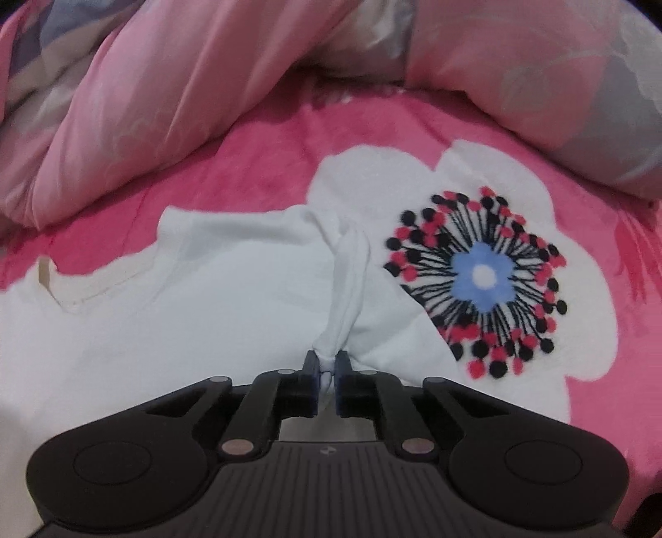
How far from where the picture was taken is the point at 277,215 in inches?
7.01

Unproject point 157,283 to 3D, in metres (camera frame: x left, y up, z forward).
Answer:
(0.107, -0.002, 0.171)

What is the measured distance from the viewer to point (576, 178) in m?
0.199

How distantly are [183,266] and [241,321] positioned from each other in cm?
5.4

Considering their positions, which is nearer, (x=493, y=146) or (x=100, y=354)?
(x=100, y=354)

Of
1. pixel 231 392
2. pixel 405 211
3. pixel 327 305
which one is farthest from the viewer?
pixel 405 211

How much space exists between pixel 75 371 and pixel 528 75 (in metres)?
0.386

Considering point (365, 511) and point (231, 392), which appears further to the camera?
point (231, 392)

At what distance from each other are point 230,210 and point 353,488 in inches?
7.44

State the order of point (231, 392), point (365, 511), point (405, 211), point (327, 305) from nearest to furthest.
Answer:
1. point (365, 511)
2. point (231, 392)
3. point (327, 305)
4. point (405, 211)

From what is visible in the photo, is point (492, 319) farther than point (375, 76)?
No

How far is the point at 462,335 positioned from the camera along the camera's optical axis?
0.158m

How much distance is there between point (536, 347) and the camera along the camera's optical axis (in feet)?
0.490

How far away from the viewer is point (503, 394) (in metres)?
0.141

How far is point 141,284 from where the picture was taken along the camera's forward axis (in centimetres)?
16.9

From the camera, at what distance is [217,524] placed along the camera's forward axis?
3.5 cm

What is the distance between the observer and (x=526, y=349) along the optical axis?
150mm

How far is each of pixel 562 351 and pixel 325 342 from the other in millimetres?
146

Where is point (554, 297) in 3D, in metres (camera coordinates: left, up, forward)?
(-0.145, -0.011, 0.160)

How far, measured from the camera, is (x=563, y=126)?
16.8 cm

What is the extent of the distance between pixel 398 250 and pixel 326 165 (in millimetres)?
84

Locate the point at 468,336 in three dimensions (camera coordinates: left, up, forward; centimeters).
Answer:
(-7.7, -3.1, 15.7)

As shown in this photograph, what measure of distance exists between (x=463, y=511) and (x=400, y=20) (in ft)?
0.931
